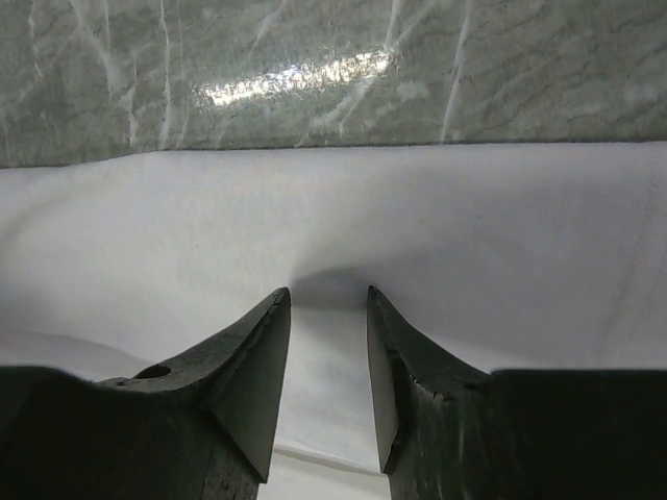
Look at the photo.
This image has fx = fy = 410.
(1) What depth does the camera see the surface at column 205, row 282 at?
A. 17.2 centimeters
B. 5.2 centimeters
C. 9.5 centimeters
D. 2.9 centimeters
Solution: A
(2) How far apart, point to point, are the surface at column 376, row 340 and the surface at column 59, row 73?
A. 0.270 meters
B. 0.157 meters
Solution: B
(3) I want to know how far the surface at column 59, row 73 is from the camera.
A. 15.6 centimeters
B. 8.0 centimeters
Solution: A
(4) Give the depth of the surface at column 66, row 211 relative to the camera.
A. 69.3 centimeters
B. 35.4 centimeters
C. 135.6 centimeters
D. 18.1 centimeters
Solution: D
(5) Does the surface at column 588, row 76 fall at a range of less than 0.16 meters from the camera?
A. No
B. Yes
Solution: B
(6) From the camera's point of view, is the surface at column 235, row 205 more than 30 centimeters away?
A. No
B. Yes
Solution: A
